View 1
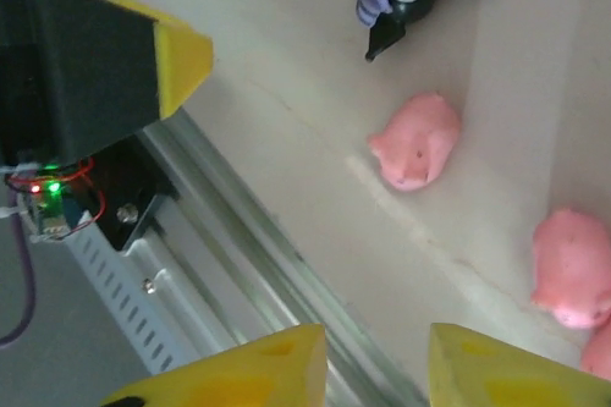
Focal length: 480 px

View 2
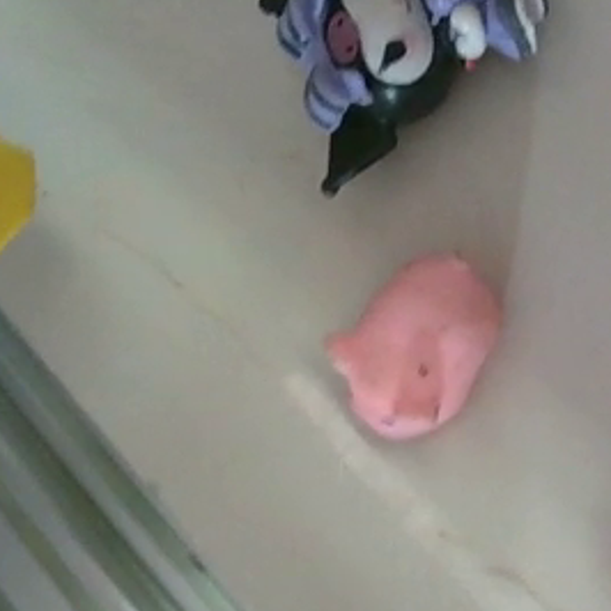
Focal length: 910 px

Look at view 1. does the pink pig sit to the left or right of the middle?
right
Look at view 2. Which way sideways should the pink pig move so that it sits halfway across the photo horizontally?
left
